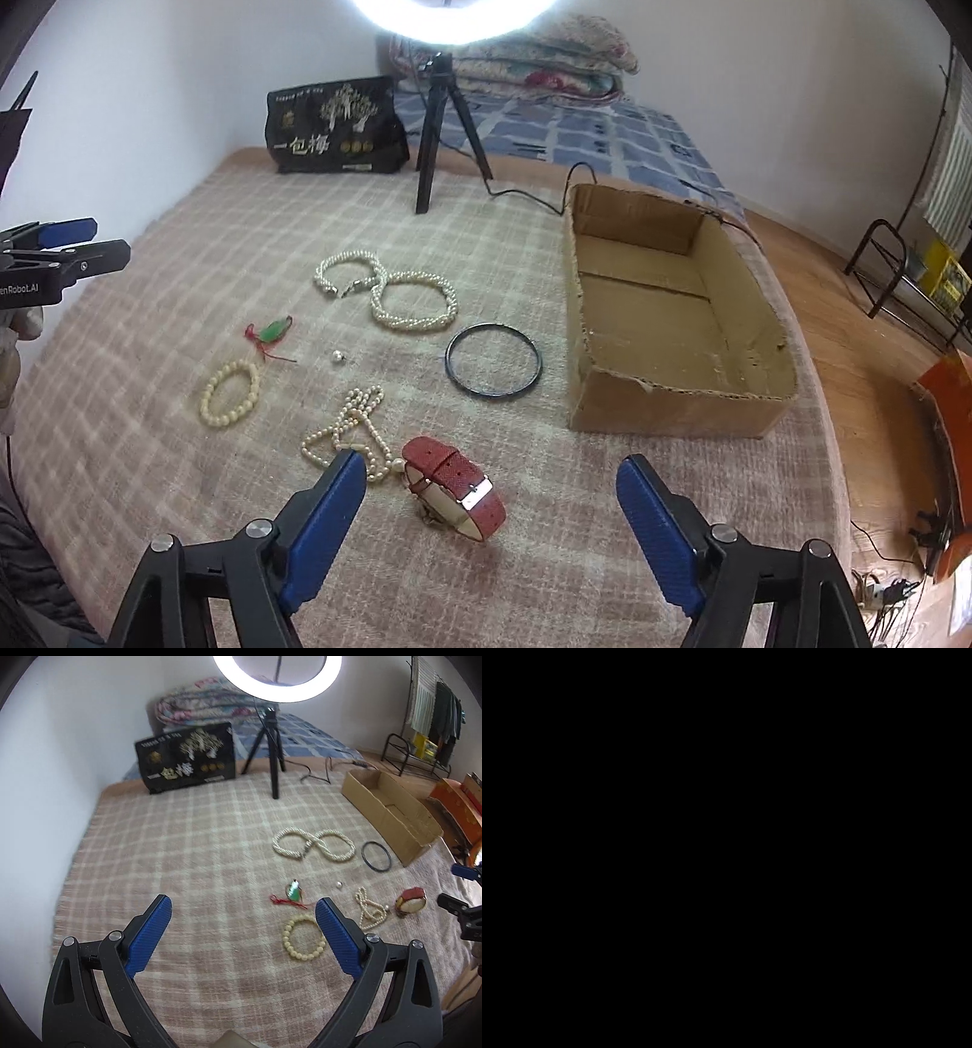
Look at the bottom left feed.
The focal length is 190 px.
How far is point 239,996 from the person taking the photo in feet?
0.538

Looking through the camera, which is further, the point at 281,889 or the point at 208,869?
the point at 208,869

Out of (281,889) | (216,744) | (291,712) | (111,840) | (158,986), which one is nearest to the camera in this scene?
(158,986)

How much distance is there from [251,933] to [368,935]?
0.173 meters

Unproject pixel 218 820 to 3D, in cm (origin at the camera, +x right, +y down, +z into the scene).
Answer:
(-4.5, -4.8, 35.0)

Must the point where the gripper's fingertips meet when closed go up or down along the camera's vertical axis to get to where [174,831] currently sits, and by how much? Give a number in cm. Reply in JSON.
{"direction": "up", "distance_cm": 6.3}

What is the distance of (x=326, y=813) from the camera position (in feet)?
1.173

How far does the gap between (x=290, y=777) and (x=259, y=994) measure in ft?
1.537

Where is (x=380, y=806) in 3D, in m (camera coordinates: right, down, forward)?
(0.279, -0.079, 0.290)

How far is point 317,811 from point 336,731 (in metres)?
1.727

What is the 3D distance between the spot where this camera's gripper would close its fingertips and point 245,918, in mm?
115

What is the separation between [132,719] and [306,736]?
0.855m

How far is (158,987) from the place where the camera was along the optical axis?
0.166 m

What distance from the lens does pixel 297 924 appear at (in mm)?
220

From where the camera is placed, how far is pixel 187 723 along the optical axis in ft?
2.815

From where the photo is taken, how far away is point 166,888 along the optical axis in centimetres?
25.8

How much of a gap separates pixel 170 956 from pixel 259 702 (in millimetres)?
1190

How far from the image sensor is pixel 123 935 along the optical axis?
63 millimetres

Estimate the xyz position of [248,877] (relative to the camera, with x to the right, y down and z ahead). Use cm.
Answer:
(1.0, 4.6, 26.9)

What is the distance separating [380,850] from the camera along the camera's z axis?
0.945 ft

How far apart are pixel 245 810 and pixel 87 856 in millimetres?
359

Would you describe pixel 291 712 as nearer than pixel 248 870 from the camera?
No

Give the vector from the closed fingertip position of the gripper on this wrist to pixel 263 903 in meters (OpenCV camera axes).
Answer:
(0.030, 0.042, 0.112)

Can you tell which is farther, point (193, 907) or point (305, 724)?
point (305, 724)

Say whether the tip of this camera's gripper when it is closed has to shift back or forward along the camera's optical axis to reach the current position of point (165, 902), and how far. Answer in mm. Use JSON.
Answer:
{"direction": "back", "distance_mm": 29}

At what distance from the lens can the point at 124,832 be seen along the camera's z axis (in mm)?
340

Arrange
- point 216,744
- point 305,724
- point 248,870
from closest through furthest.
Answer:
point 248,870, point 216,744, point 305,724
